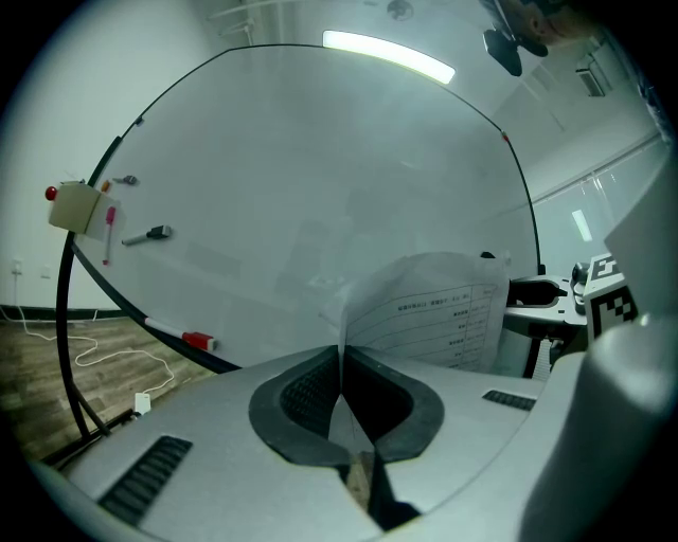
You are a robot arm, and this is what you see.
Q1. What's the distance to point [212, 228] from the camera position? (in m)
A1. The camera is 0.160 m from point [212, 228].

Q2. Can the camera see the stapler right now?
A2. nope

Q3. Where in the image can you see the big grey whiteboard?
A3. [298, 170]

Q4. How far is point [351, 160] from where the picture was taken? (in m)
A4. Approximately 0.196 m.

